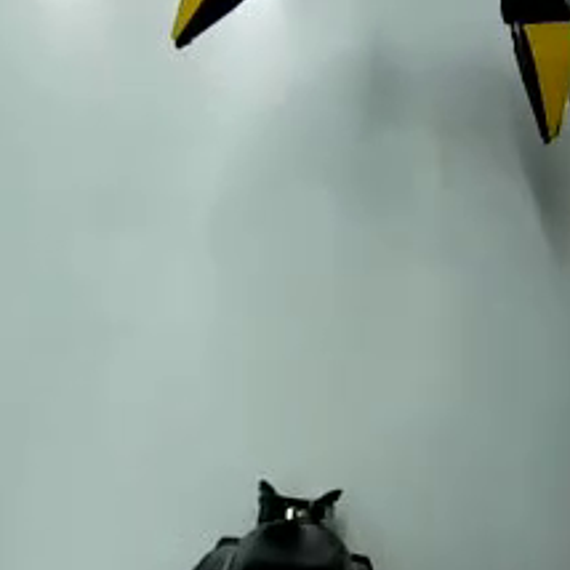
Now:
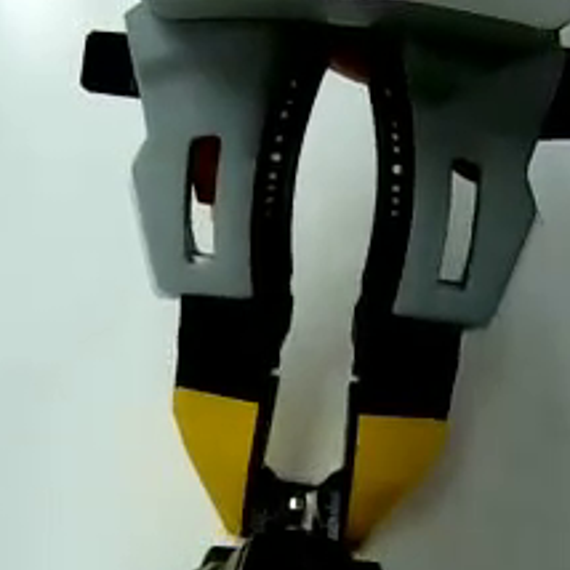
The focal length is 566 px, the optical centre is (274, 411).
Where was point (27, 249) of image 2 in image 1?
[60, 248]
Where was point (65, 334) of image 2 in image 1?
[93, 329]
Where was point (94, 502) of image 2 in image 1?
[114, 484]
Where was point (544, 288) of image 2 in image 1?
[539, 313]
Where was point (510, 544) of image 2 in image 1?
[493, 544]
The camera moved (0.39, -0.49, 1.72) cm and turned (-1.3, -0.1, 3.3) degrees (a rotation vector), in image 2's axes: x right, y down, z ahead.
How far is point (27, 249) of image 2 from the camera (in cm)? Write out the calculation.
In image 1: (60, 248)
Lens distortion: too large to triangulate
Depth by eye: about 21.7 cm
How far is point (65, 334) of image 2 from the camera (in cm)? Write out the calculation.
In image 1: (93, 329)
Lens distortion: too large to triangulate
Depth by eye: about 19.7 cm
